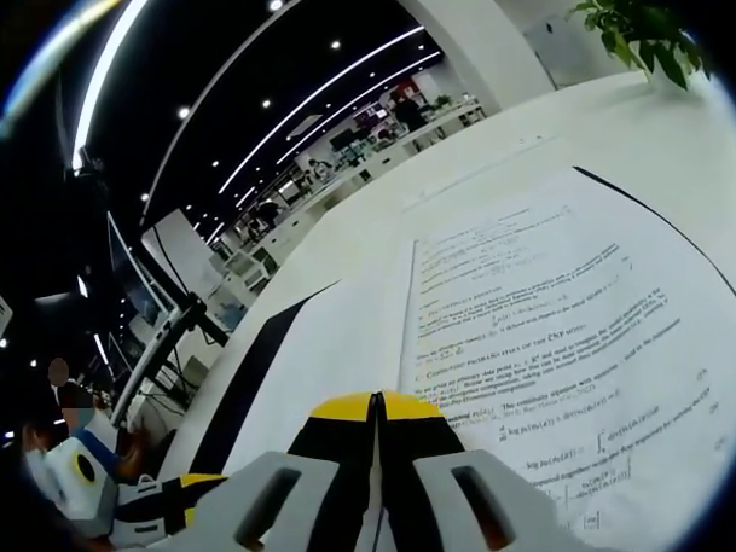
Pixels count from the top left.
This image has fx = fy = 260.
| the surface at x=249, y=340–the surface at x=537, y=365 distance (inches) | 16.9 |
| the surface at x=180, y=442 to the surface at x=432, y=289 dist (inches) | 17.6 |
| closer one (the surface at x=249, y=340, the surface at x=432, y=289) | surface at x=432, y=289 |
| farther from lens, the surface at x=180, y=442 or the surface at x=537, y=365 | surface at x=180, y=442 |
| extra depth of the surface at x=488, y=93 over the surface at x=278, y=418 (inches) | 65.6 |
